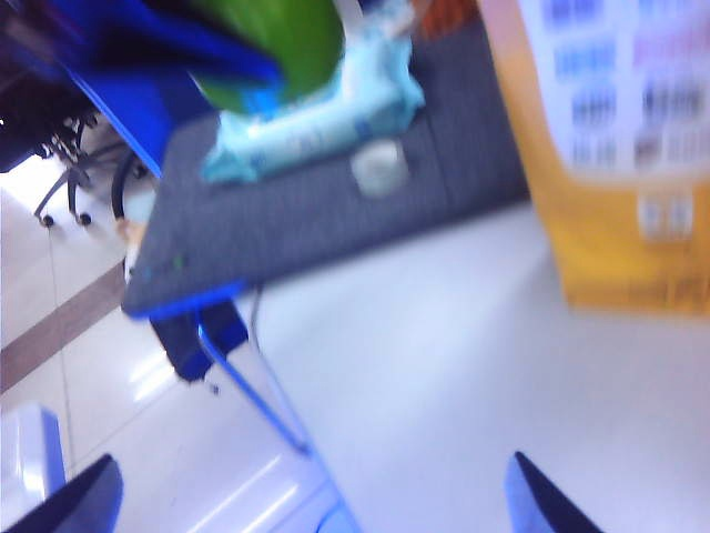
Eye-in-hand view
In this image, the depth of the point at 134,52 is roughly 193 mm.
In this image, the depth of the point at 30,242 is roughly 2899 mm.
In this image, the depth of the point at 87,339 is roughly 2008 mm.
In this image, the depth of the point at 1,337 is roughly 2305 mm.
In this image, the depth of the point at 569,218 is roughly 255 mm.
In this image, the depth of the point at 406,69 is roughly 501 mm.
